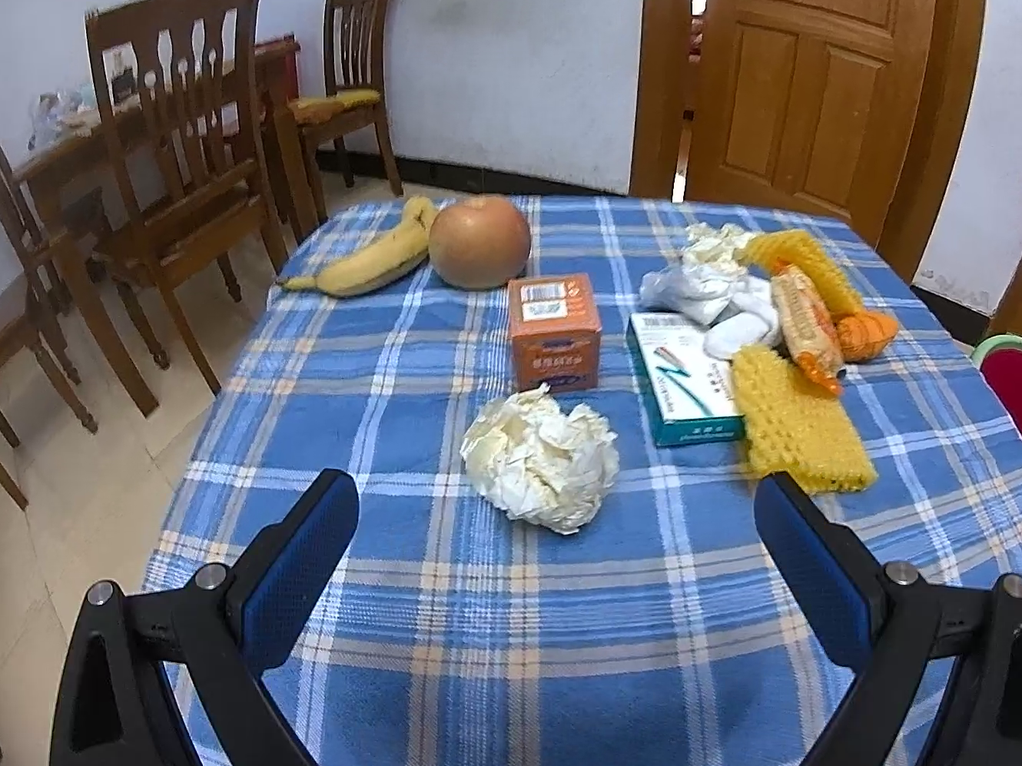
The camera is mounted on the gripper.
Q1. Can you estimate how long the orange box @ (555, 316) is, in cm? Roughly is fine. Just the number.
A1. 6

Q2. How wide is the orange box @ (555, 316), so I know how far to open the claw, in cm? Roughly is fine. Just the number.
A2. 4

Q3. How long would a straight line from the orange box @ (555, 316) to the banana @ (401, 250) be, in cm? Roughly is fine. Just the number.
A3. 16

